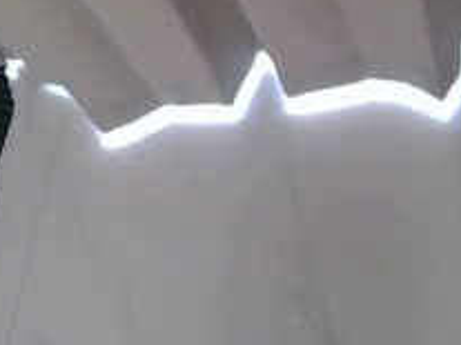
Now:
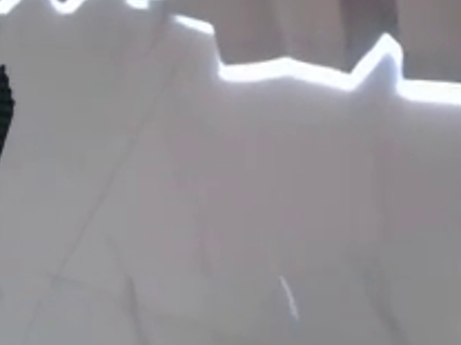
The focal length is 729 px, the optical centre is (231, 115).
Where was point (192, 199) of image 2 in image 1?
[110, 273]
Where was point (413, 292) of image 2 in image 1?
[351, 312]
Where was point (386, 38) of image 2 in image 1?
[261, 59]
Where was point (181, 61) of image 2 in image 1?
[63, 132]
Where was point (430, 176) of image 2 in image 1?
[340, 185]
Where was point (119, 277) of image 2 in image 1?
out of view
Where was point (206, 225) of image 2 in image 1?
[131, 298]
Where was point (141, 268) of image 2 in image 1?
out of view
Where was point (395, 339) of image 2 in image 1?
out of view
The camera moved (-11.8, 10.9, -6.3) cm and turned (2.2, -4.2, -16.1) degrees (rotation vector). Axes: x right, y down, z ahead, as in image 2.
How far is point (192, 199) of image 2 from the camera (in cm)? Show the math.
Match in image 1: (110, 273)
Lens distortion: small
Without the rotation = (110, 273) rotated by (-2.2, 4.2, 16.1) degrees = (120, 268)
Parallax in x = 120 − 192 = -72 px
Pixels from centre = 120 − 231 = -111 px
Depth = (focal length × move right − pixels from centre × move ahead) ÷ parallax = (729 × (-11.8) − (-111) × (-6.3)) ÷ (-72) = (-8602.2 − 699.3) ÷ (-72) = -9301.5 ÷ (-72) = 129.2 cm
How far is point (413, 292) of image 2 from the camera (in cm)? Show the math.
Match in image 1: (351, 312)
Lens distortion: small
Without the rotation = (351, 312) rotated by (-2.2, 4.2, 16.1) degrees = (343, 378)
Parallax in y = 378 − 292 = 86 px
Pixels from centre = 378 − 115 = 263 px
Depth = (focal length × move down − pixels from centre × move ahead) ÷ parallax = (729 × 10.9 − 263 × (-6.3)) ÷ 86 = (7946.1 − (-1656.9)) ÷ 86 = 9603 ÷ 86 = 111.7 cm
